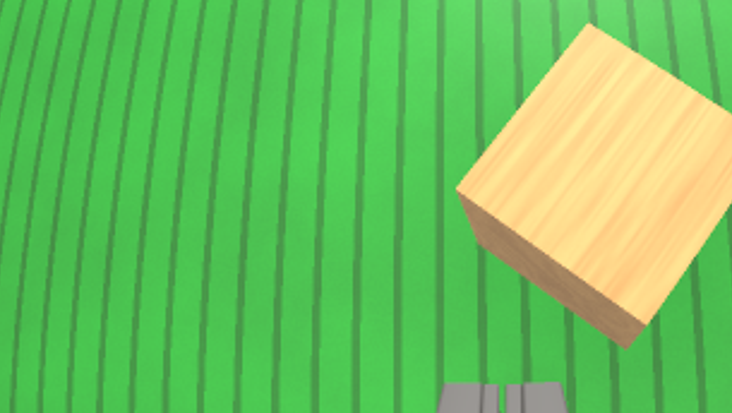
[INFO] the cube located at (608,183) distance to camera (centimeters): 14.7
[INFO] range to point (279,87) (centimeters): 22.2
[INFO] camera depth of point (651,133) (centimeters): 14.7
[INFO] direct distance point (279,87)–the cube located at (608,183) (centimeters): 10.7
[INFO] dist point (471,183) to point (678,25) (centimeters): 9.1
